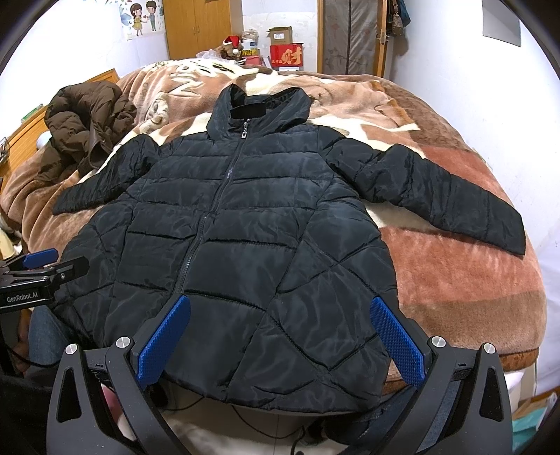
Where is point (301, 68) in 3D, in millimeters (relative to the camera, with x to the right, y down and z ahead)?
(292, -2117, 2133)

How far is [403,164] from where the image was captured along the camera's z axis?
1.071 ft

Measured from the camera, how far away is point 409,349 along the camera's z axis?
0.208 feet

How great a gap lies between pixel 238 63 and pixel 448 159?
2194 millimetres

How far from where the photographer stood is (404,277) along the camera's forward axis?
0.253 m

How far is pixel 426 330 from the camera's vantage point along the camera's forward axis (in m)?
0.202

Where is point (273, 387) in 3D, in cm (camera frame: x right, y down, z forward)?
(-0.4, 13.7, 15.9)

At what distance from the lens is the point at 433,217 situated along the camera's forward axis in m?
0.294

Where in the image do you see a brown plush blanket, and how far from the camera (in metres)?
[455, 280], 0.234 metres

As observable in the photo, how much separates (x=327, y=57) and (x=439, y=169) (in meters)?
2.946

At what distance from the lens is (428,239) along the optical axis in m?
0.294

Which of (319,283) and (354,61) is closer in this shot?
(319,283)

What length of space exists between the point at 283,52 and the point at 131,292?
2849 mm

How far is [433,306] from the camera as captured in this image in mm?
220

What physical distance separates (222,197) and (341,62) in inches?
124.02

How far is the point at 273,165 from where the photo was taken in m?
0.388

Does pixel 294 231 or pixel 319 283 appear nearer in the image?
pixel 319 283

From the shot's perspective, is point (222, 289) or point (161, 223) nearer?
point (222, 289)
